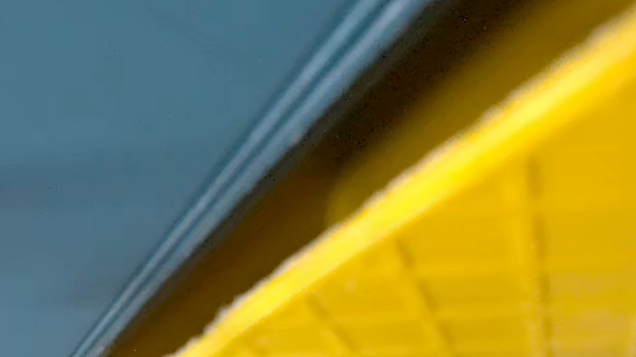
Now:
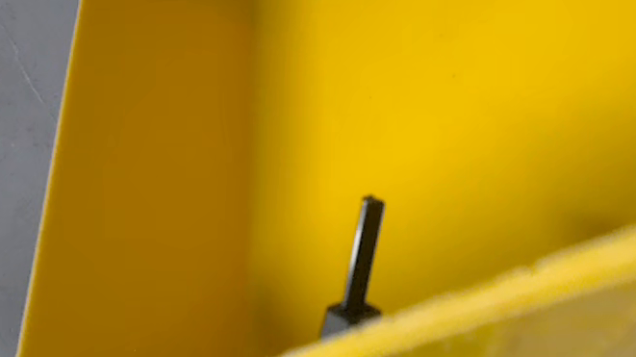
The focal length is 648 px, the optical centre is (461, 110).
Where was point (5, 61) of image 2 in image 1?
hidden
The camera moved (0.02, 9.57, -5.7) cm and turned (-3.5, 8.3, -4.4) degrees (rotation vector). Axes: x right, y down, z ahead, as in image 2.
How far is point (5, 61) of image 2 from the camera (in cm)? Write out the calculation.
Match in image 1: hidden, so can't triangulate
Depth by eye ≈ 52.6 cm
